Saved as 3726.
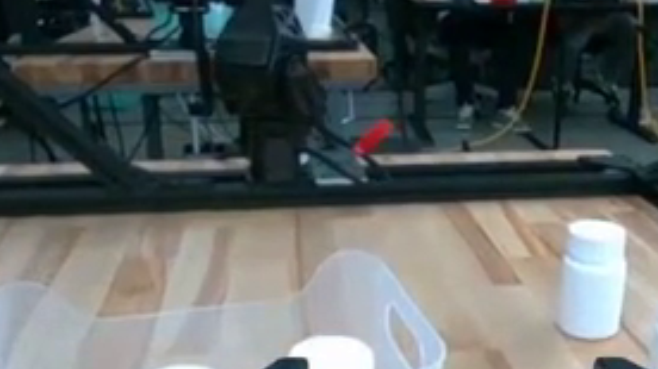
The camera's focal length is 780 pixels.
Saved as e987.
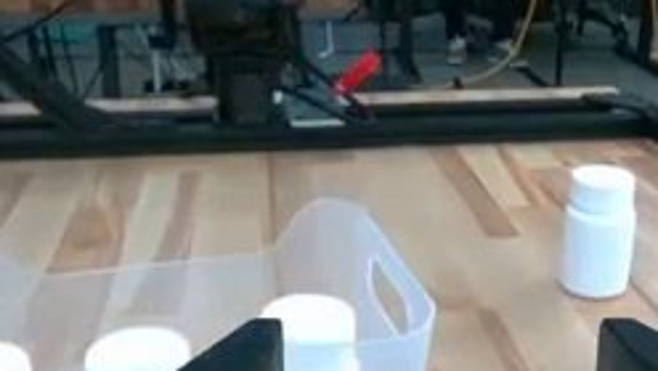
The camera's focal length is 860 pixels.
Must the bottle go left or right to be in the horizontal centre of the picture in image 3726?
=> Left.
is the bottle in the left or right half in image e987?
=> Right.
